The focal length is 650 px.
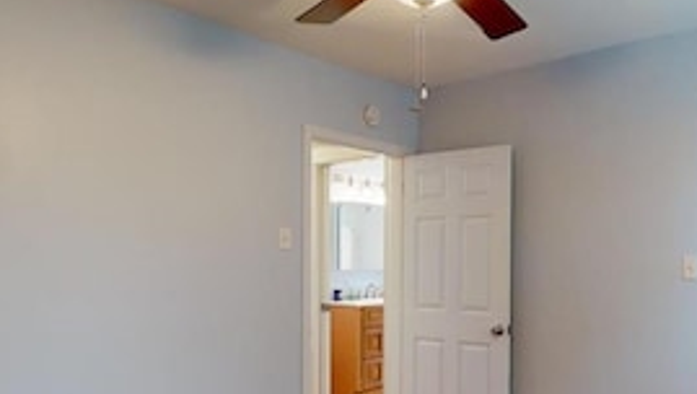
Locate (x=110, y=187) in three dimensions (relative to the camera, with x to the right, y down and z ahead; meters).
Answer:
(-0.93, -0.02, 2.92)

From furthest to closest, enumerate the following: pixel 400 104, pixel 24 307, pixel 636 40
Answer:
pixel 400 104
pixel 636 40
pixel 24 307

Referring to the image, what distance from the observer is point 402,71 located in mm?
3931

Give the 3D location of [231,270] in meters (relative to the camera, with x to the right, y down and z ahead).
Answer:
(-0.52, 0.37, 3.27)

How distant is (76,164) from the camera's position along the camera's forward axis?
2844mm

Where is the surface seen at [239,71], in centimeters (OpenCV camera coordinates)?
(-48, -59, 339)

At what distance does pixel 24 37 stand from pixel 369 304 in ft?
11.3

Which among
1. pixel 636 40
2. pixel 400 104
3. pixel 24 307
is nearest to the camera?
pixel 24 307

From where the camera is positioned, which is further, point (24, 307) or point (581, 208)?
point (581, 208)

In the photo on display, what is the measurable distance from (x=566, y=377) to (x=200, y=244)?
202cm

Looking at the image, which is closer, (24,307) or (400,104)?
(24,307)

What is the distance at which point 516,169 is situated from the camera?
3730 mm

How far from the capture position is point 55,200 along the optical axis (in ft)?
9.10

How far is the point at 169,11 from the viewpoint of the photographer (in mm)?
3175

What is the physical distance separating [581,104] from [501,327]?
4.32 feet

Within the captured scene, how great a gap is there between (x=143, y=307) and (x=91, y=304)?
214 mm

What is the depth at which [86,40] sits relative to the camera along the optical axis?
9.58 feet

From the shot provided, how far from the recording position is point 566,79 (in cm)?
353

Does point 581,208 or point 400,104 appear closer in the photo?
point 581,208

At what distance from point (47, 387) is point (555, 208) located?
8.30ft

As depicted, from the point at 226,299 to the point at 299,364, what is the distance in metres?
0.55

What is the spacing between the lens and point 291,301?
11.4ft

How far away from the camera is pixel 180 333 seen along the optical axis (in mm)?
3072
